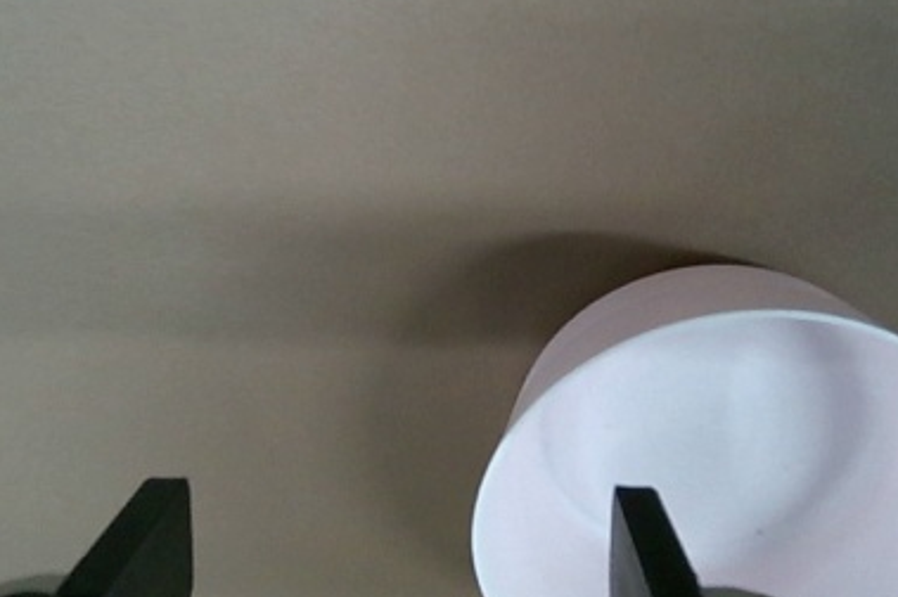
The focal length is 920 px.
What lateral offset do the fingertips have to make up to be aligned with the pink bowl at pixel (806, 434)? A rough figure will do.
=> Right: 10 centimeters
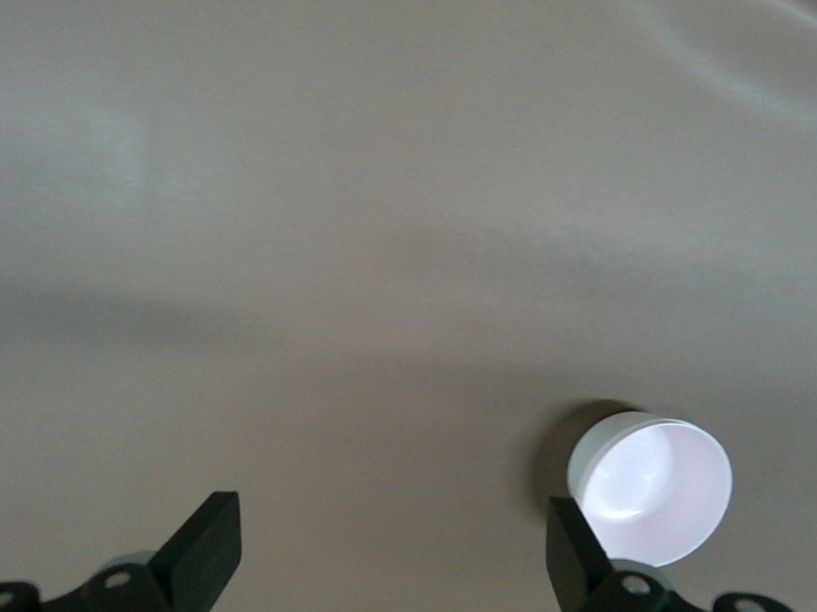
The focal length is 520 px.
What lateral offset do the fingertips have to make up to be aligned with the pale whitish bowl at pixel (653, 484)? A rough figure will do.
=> Right: 19 centimeters
